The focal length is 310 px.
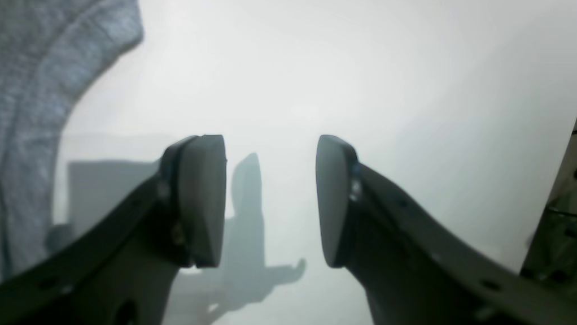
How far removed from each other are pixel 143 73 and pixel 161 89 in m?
0.010

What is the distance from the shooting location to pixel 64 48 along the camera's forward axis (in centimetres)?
13.3

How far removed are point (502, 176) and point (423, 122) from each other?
11.3cm

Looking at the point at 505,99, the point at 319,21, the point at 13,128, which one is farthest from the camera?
the point at 505,99

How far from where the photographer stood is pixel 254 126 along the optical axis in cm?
17.8

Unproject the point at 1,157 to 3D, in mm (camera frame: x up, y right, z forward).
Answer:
(2, -124, 132)

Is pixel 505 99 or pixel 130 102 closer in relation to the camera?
pixel 130 102

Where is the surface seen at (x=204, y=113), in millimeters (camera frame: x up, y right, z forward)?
(26, -44, 165)

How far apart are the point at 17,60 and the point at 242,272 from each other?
0.153 metres

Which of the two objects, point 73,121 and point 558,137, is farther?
point 558,137

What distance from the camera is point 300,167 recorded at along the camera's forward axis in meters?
0.194

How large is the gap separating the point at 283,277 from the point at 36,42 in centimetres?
17.9

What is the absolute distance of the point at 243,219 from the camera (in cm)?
18.5

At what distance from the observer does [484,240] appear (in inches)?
11.19

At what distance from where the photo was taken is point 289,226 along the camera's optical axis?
0.655 feet

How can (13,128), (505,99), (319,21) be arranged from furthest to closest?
(505,99) > (319,21) > (13,128)

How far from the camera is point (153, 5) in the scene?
14.7 centimetres

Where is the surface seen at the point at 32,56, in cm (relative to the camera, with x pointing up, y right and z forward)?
(4.4, -10.6, 12.9)

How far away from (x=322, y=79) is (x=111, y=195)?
133 millimetres

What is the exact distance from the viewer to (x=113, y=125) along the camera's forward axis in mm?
149

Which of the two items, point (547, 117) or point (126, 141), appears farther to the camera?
point (547, 117)

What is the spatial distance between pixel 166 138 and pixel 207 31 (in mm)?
57

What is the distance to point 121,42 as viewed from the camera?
0.144m
